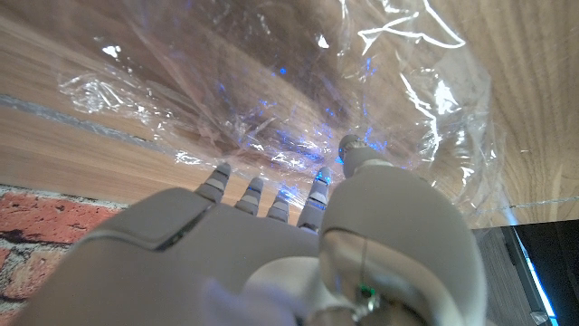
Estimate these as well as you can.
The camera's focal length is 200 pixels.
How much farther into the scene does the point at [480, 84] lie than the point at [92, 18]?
2.8 centimetres
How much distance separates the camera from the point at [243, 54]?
10.2 centimetres
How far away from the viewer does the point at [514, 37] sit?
9.6 centimetres
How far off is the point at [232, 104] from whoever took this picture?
13.0 centimetres
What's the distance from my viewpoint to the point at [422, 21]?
9.0 centimetres
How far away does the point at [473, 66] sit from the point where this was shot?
10.9 centimetres
